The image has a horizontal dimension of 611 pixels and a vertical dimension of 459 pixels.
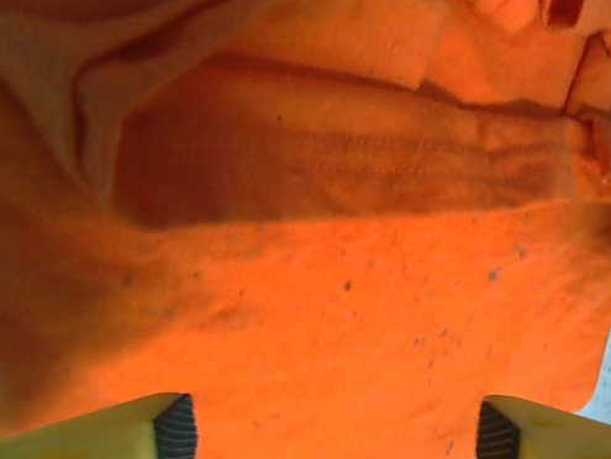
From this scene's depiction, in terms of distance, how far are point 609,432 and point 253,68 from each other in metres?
0.094

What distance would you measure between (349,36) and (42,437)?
0.329ft

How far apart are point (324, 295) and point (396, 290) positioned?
0.031m

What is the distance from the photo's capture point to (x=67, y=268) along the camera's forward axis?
0.100m

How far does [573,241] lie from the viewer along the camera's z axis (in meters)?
0.204

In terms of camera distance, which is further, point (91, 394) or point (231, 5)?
point (91, 394)

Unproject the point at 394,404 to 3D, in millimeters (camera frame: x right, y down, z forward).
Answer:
(33, 65, 176)

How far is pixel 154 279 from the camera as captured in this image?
112 mm

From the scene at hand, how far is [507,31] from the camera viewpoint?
0.148 metres

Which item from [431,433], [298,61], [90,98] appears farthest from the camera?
[431,433]

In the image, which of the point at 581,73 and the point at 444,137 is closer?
the point at 444,137

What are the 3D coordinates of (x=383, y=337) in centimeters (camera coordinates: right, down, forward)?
(2.6, 3.6, 16.1)

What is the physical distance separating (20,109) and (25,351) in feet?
0.159

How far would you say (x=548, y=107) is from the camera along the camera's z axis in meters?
0.174

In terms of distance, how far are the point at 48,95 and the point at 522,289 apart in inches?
7.31

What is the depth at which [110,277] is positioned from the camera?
0.106 m

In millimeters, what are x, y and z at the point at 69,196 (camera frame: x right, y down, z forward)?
(-46, -6, 96)

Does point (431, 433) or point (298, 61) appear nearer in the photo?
point (298, 61)

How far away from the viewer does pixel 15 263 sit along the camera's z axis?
0.094 metres

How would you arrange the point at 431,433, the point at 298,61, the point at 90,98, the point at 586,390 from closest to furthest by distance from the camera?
the point at 90,98
the point at 298,61
the point at 431,433
the point at 586,390

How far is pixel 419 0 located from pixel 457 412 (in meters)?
0.165

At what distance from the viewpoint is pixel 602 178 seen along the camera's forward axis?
6.82 inches

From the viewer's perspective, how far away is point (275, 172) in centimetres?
11.1
